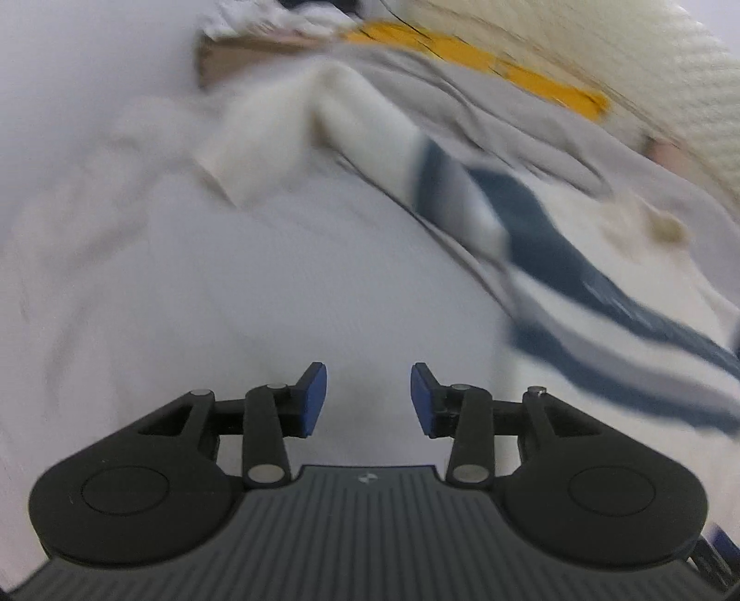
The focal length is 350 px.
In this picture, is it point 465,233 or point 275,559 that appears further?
point 465,233

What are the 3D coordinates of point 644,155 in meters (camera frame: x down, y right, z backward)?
(-0.380, 0.702, -0.629)

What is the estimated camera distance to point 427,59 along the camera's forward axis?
0.537m

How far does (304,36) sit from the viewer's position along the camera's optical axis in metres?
0.701

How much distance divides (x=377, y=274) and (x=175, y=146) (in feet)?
1.022

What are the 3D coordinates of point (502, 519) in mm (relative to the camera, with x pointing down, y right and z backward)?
(37, 23, -49)

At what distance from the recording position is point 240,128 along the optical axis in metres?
0.349

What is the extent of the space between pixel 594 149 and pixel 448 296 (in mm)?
491

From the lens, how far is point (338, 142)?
0.411 m

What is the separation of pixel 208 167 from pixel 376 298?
242 millimetres

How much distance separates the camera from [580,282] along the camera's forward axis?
351 mm

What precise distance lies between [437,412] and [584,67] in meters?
0.974

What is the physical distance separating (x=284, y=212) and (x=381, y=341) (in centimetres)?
16.7

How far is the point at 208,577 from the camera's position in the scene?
3.5 cm

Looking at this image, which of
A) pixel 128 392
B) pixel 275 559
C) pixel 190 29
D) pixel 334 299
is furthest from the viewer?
pixel 190 29

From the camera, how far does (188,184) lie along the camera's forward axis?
34.5 cm

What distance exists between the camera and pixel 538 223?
37.5 centimetres

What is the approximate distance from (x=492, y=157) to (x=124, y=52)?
94.6cm

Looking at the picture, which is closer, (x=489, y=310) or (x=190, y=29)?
(x=489, y=310)

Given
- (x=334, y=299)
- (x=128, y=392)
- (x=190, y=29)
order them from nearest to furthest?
(x=128, y=392), (x=334, y=299), (x=190, y=29)

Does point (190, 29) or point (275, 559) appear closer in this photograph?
point (275, 559)

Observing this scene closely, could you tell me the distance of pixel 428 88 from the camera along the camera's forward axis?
1.695 ft

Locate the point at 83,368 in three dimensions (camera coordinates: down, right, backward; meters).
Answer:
(0.057, -0.253, -0.229)
